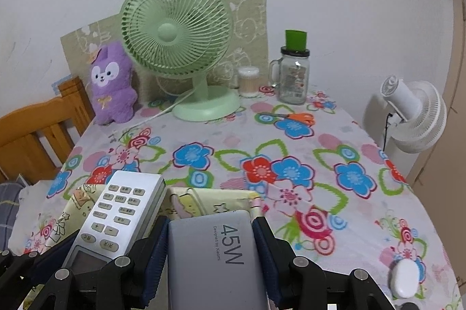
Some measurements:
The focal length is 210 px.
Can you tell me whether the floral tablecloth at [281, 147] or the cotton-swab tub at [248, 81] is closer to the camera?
the floral tablecloth

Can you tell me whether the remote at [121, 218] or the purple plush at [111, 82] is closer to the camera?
the remote

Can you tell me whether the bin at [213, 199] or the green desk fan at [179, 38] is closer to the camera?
the bin

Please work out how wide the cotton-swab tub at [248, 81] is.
5.5 centimeters

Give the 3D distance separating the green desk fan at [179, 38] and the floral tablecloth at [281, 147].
26.4 centimeters

